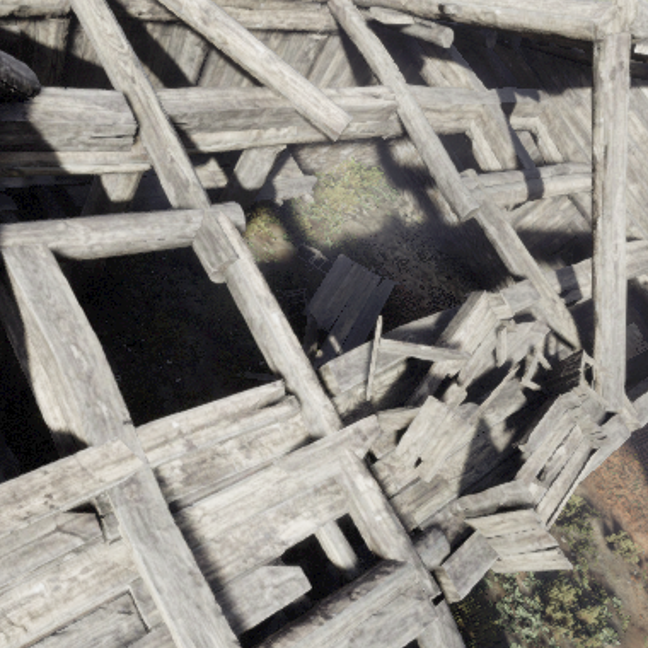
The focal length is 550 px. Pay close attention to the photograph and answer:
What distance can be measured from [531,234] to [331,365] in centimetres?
943

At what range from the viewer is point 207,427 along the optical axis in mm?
5219

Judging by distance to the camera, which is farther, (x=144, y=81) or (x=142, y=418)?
(x=142, y=418)

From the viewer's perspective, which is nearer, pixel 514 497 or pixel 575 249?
pixel 514 497

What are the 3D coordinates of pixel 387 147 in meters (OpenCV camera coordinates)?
(1.94, -5.15, 16.31)

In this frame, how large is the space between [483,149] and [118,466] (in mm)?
9250

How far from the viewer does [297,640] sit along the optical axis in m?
4.59

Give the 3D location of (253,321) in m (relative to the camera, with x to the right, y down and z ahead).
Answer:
(-0.77, -0.01, 6.13)

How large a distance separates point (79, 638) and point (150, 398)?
532 cm

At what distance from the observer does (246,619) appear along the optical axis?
4651 millimetres

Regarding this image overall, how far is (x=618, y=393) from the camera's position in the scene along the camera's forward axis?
7.94 meters

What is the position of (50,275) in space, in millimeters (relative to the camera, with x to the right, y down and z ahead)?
(-2515, -432, 5212)

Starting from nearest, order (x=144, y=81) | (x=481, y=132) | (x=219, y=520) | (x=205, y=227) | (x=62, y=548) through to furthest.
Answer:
(x=62, y=548)
(x=219, y=520)
(x=205, y=227)
(x=144, y=81)
(x=481, y=132)

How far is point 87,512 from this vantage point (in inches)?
181

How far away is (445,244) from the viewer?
15.9 metres

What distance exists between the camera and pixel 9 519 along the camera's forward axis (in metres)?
4.20

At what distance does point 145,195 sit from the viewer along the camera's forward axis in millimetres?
9915

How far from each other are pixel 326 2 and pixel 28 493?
9591 millimetres

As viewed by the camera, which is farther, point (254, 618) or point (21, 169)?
point (21, 169)

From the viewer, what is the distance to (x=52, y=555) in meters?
4.26

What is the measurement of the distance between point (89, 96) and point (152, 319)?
4.67m

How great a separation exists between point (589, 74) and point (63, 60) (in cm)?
1009

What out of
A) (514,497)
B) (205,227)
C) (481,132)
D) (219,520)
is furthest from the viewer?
(481,132)
